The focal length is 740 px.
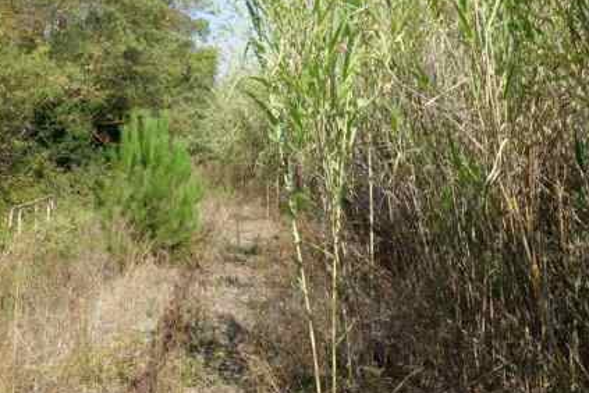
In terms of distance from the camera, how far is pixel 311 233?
862cm

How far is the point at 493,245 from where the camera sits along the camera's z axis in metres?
4.51

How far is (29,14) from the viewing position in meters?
22.7

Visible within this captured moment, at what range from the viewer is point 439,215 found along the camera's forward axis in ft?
17.1

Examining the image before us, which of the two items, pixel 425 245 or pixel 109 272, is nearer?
pixel 425 245

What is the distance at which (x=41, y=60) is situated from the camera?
17.2 metres

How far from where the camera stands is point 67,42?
22569mm

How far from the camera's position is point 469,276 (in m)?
4.89

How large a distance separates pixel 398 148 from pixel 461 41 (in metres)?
1.35

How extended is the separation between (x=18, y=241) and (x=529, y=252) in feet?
22.1

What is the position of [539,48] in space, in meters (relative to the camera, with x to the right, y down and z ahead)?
(1.18, -0.72, 3.81)

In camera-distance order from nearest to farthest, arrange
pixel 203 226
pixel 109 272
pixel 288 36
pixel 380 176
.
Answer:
1. pixel 288 36
2. pixel 380 176
3. pixel 109 272
4. pixel 203 226

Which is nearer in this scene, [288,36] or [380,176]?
[288,36]

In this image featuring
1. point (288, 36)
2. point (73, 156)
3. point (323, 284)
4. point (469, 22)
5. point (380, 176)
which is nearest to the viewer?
point (469, 22)

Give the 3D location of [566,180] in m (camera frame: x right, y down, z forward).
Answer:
(1.47, -0.08, 4.26)

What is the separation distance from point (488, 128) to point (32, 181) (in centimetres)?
1445

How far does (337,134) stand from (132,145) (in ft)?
22.3

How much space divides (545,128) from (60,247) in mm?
7146

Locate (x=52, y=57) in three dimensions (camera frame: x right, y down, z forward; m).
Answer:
(-7.24, -4.15, 21.74)

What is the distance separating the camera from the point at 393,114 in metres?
5.65

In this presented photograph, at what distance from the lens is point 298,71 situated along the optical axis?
16.8 feet

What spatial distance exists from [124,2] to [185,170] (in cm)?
1338
